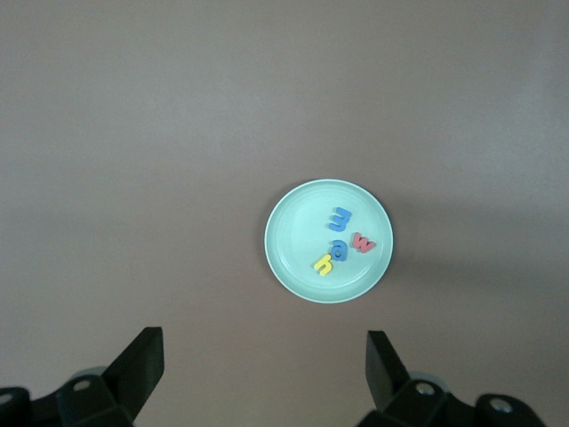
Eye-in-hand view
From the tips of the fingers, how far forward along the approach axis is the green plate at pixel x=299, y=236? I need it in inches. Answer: About 15.8 in.
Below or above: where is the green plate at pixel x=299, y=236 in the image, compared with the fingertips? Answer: The green plate at pixel x=299, y=236 appears above the fingertips in the image.
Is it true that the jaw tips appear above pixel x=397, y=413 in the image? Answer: Yes.
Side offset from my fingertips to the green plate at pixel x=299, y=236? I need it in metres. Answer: Should be 0.029 m to the right.
